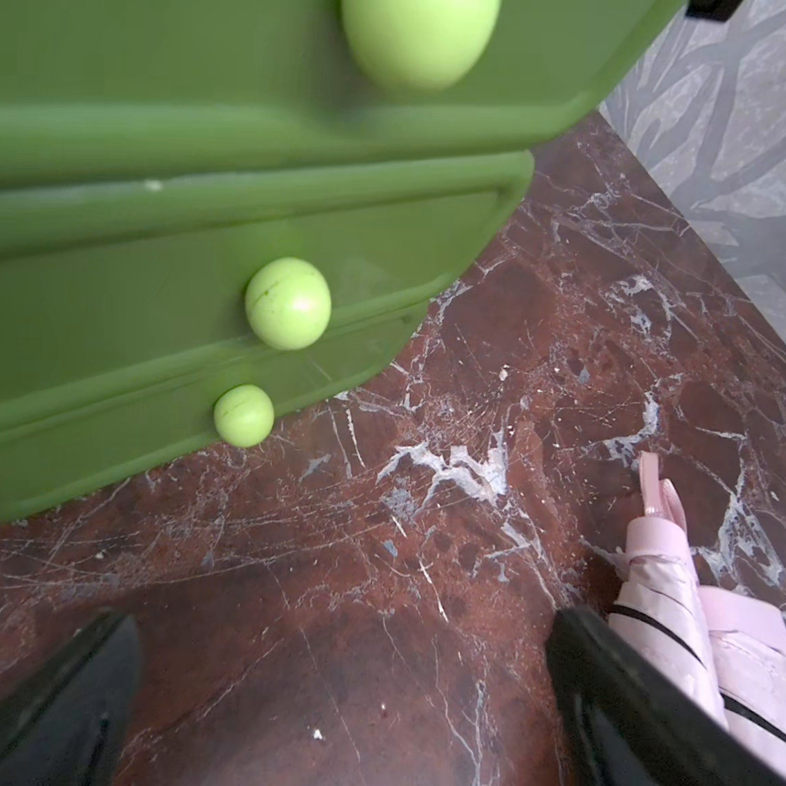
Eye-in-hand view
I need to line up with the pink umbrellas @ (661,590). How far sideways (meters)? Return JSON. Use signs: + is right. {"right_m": 0.154}
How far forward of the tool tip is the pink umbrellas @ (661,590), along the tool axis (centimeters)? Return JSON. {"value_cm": 9.1}
